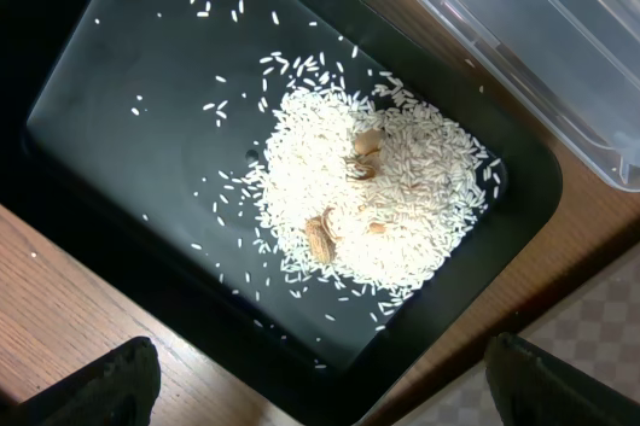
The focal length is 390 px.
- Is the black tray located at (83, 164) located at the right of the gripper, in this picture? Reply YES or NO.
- NO
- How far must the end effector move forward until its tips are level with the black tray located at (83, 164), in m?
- 0.158 meters
